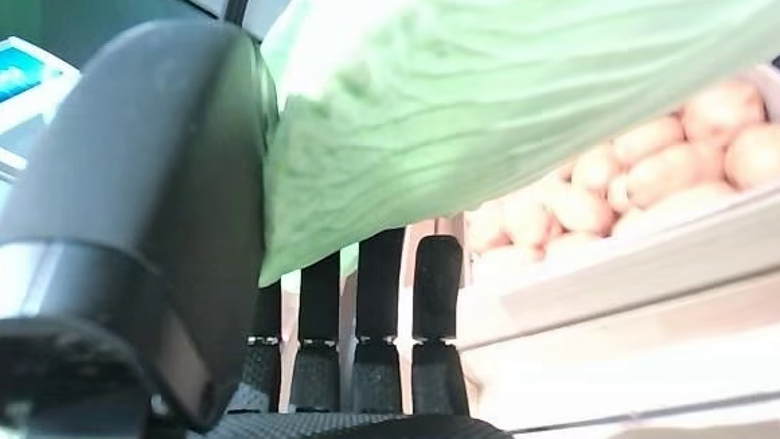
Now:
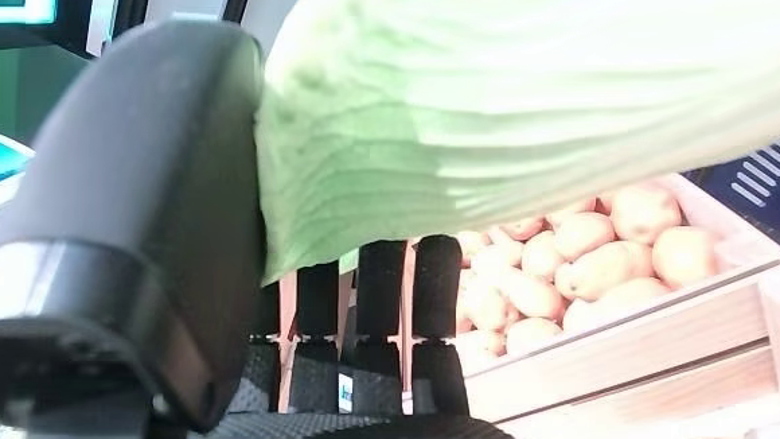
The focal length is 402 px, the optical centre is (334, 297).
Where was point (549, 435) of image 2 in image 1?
[586, 353]
